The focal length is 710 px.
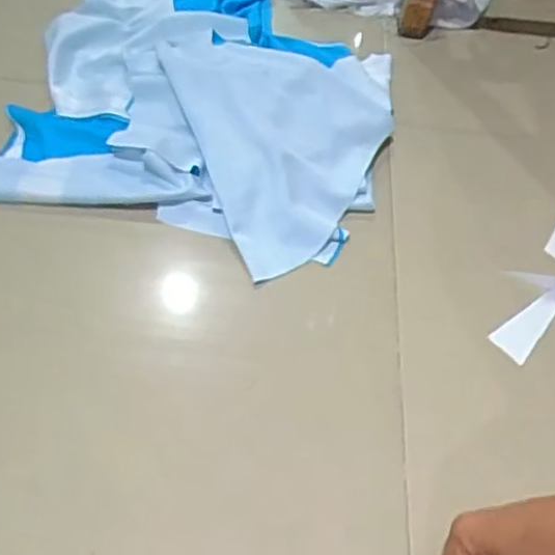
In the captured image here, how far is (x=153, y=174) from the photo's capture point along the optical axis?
64.4cm

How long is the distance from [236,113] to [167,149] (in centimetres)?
7.1

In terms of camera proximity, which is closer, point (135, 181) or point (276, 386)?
point (276, 386)

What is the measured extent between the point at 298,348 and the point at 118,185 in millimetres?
220

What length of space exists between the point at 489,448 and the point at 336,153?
1.012 feet

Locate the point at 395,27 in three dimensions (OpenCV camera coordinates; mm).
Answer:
(145, -307, 875)

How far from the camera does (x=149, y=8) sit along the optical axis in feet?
2.683

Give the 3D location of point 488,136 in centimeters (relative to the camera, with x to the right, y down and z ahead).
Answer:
(23.2, -15.5, 77.7)

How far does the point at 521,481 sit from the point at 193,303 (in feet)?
0.935

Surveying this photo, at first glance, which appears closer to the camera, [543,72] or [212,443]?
[212,443]

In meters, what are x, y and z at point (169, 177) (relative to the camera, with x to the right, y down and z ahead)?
(-0.096, -0.089, 0.643)

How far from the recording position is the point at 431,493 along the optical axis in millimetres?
488

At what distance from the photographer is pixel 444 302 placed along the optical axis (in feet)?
2.000

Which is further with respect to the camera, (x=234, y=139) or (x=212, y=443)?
(x=234, y=139)

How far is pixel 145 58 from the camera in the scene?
706 mm

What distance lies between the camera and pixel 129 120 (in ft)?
2.244

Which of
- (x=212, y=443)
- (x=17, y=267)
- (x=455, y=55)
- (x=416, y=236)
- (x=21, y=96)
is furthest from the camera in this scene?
(x=455, y=55)

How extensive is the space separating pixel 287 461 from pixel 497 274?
0.263 m

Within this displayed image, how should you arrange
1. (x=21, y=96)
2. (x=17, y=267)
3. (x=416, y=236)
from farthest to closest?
(x=21, y=96) → (x=416, y=236) → (x=17, y=267)

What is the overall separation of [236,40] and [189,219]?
0.246 metres

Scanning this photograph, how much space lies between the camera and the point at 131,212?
637 mm

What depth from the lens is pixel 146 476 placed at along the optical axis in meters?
0.502

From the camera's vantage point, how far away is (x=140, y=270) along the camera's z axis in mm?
602
